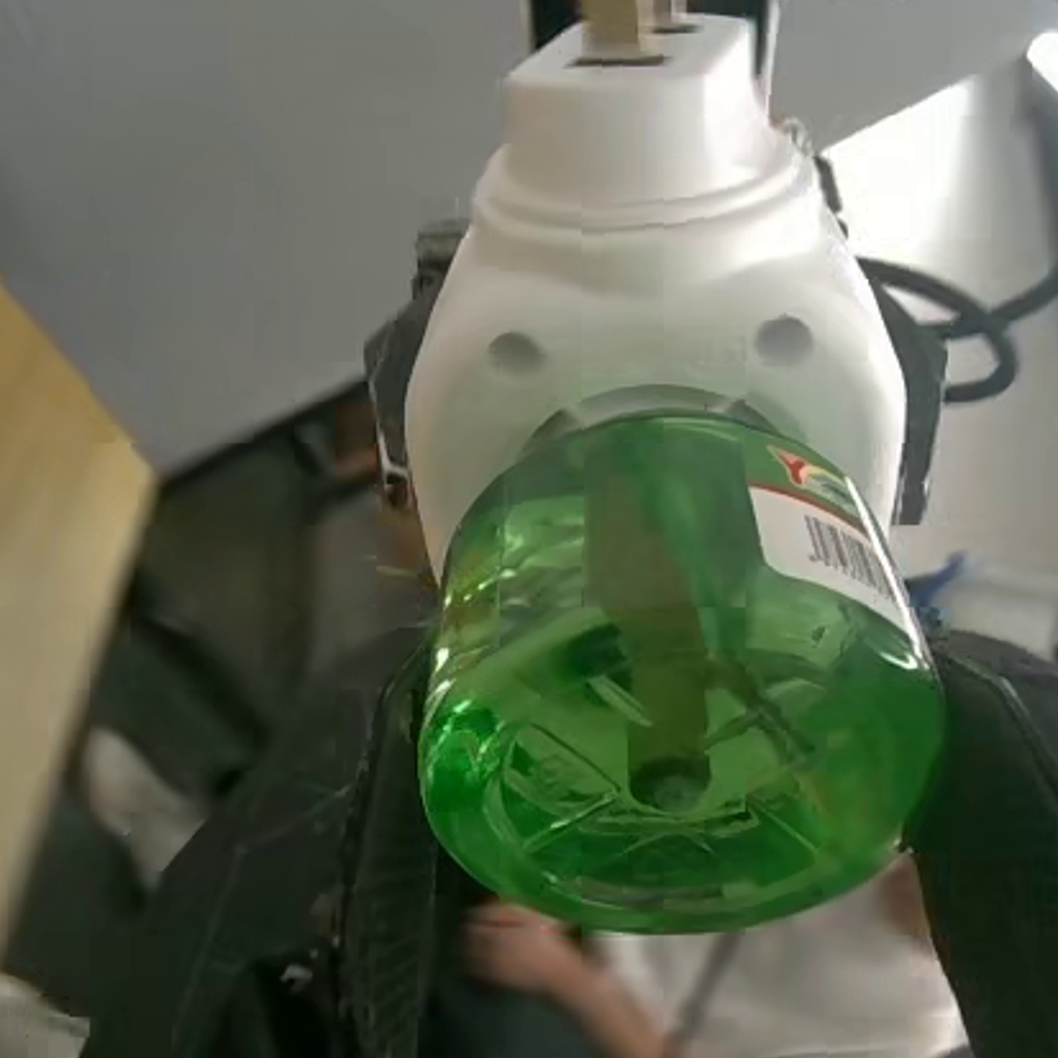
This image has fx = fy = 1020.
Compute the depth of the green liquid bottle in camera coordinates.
roughly 73 mm

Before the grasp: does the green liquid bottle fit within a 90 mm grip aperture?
yes

